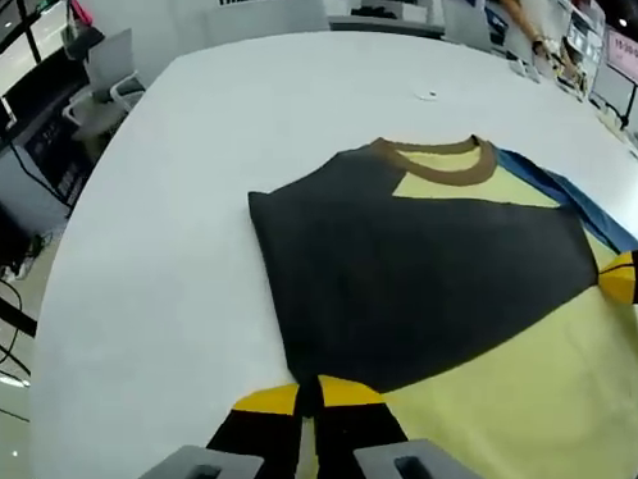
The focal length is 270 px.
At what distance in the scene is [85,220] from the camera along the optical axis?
0.20m

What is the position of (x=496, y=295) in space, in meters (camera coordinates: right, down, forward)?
(0.112, 0.032, 0.141)

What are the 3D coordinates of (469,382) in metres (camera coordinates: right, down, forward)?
(0.085, 0.075, 0.117)

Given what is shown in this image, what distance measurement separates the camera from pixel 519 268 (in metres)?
0.15

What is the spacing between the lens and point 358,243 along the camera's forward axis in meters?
0.16

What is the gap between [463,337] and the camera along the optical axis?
0.13 meters

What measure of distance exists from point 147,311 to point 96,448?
0.10m

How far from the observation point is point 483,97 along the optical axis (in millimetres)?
371

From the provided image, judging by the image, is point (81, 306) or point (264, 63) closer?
point (81, 306)

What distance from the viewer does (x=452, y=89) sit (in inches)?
14.79

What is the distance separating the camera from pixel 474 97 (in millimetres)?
362

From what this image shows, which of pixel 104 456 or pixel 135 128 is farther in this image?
pixel 135 128

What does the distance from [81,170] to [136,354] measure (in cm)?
214.5

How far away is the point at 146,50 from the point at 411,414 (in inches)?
82.06

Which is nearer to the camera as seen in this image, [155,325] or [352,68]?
[155,325]

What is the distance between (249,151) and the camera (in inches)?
9.59

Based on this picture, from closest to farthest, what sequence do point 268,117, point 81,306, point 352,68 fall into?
point 81,306
point 268,117
point 352,68

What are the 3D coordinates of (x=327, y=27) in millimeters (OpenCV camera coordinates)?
(52, -763, 757)

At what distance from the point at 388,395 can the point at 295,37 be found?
33.19 inches

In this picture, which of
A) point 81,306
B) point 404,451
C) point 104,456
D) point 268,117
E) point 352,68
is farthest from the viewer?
point 352,68

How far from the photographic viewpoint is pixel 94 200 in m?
0.22

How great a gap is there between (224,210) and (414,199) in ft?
0.47

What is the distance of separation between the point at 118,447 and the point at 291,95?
401mm
